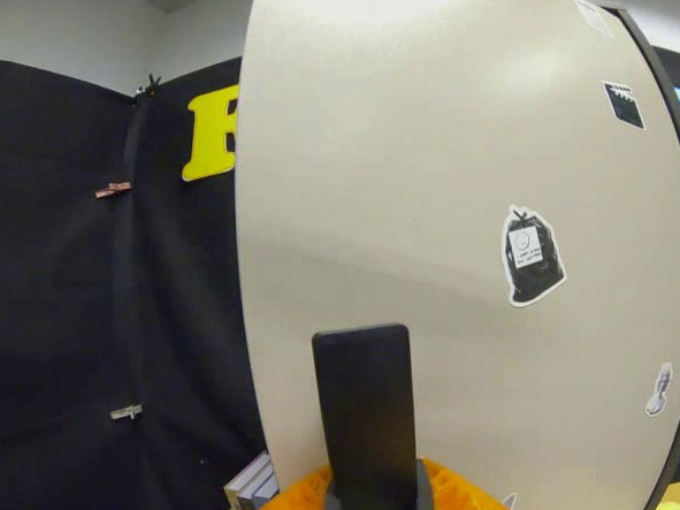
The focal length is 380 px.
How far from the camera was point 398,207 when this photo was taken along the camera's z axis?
5.28 inches

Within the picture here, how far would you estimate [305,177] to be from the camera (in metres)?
0.133

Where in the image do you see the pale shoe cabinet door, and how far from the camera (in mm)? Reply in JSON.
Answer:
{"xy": [445, 165], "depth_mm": 137}

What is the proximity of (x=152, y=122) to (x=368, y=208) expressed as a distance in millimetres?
917

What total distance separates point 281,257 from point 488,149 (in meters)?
0.094

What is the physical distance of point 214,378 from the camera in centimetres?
68.9

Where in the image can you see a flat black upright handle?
(364, 408)

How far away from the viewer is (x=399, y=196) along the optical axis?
13.5cm

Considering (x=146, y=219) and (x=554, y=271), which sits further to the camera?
(x=146, y=219)

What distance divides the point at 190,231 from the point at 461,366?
0.725 meters

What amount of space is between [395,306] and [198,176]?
74.5cm

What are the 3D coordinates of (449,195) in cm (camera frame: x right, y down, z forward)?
(4.0, -2.7, 13.6)

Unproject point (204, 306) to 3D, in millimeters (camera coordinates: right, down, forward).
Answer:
(-271, 109, 709)

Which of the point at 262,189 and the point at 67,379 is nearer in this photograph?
the point at 262,189

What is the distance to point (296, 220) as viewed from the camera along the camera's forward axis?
5.19 inches

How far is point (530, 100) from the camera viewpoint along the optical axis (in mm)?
140

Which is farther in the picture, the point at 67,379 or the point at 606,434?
the point at 67,379

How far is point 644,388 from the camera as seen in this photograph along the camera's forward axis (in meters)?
0.131

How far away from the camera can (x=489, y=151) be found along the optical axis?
138 mm
